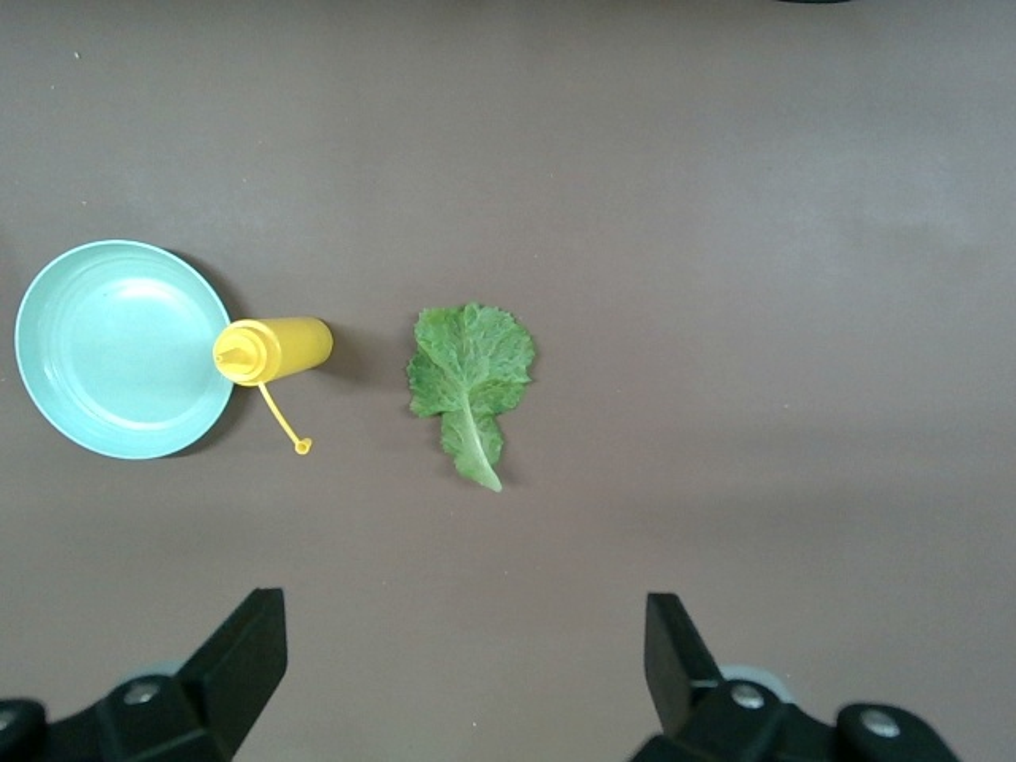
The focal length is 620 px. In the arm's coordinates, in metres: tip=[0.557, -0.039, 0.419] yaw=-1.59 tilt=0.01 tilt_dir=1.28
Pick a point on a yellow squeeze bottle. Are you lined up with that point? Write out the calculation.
Yellow squeeze bottle: pixel (256, 353)
Where the gripper would land: (499, 398)
Gap right in the picture ~ -0.165 m
Gap up in the picture ~ 0.053 m
Picture right, in the arm's axes = (cos(yaw), sin(yaw)) = (cos(-1.59), sin(-1.59)) = (-0.019, -1.000)
Picture up, in the arm's axes = (-sin(yaw), cos(yaw)) = (1.000, -0.019)
Move = gap right * picture right + gap up * picture up = -0.165 * (-0.019, -1.000) + 0.053 * (1.000, -0.019) = (0.056, 0.164) m
Goal = tip + move = (0.557, -0.039) + (0.056, 0.164) = (0.613, 0.125) m
Length of the move = sqrt(0.056**2 + 0.164**2) = 0.173 m
Lined up (within 0.02 m)? 0.173 >= 0.02, so no
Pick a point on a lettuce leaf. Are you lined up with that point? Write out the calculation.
Lettuce leaf: pixel (467, 372)
Where the gripper would land: (499, 398)
Gap right in the picture ~ -0.028 m
Gap up in the picture ~ 0.025 m
Picture right, in the arm's axes = (cos(yaw), sin(yaw)) = (cos(-1.59), sin(-1.59)) = (-0.019, -1.000)
Picture up, in the arm's axes = (-sin(yaw), cos(yaw)) = (1.000, -0.019)
Move = gap right * picture right + gap up * picture up = -0.028 * (-0.019, -1.000) + 0.025 * (1.000, -0.019) = (0.026, 0.028) m
Goal = tip + move = (0.557, -0.039) + (0.026, 0.028) = (0.583, -0.011) m
Length of the move = sqrt(0.026**2 + 0.028**2) = 0.038 m
Lined up (within 0.02 m)? 0.038 >= 0.02, so no
